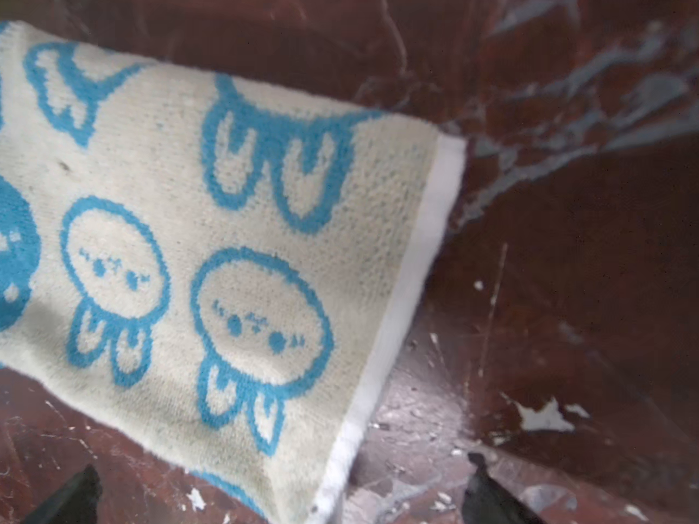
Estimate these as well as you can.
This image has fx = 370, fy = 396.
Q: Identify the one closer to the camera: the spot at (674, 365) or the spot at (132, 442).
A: The spot at (674, 365).
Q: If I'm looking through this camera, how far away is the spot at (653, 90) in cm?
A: 9.1 cm.
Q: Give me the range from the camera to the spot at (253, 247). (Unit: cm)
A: 9.2 cm.
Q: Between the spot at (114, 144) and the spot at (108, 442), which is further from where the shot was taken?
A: The spot at (108, 442).
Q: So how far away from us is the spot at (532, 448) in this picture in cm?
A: 11.1 cm.
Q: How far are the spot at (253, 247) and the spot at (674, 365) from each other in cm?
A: 10.1 cm.
